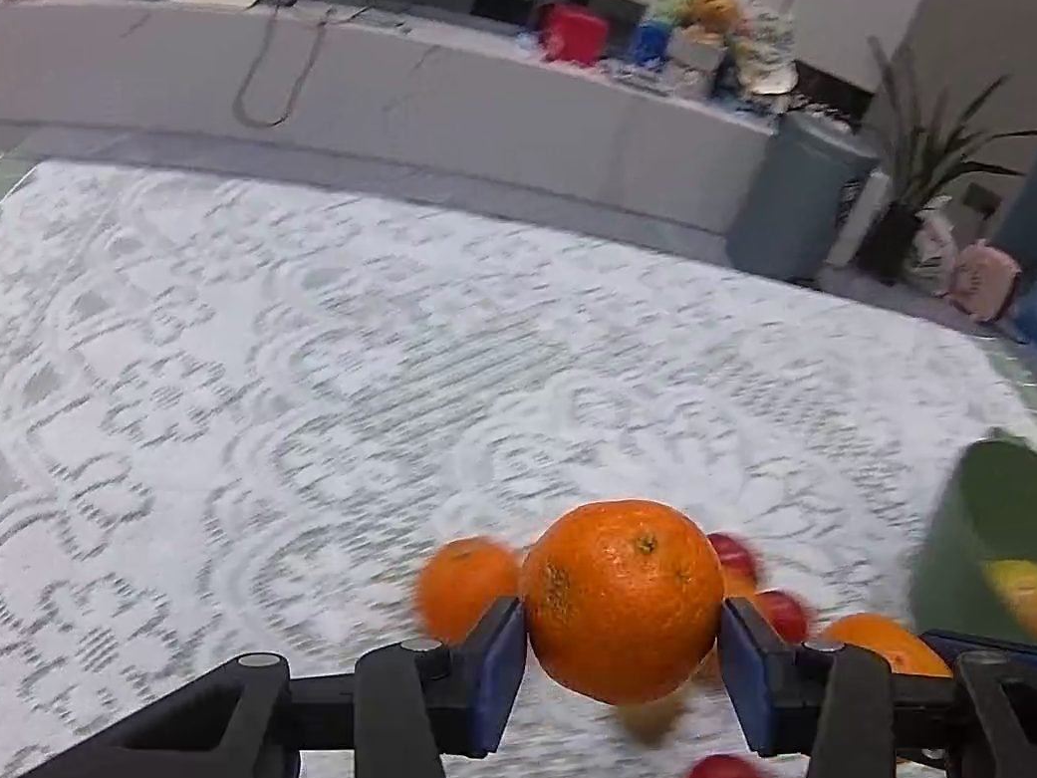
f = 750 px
Would the robot find the orange located at (623, 589) too wide for its fingers, which open to 3.5 inches?
A) Yes
B) No
B)
In the picture, is the green plastic bowl located at (1010, 503) further left or further right than the orange located at (623, 589)?
A) right
B) left
A)
If someone dragged the orange located at (623, 589) to the green plastic bowl located at (1010, 503), would that drag bring the object closer to the camera or farther from it?
A) farther
B) closer
A)
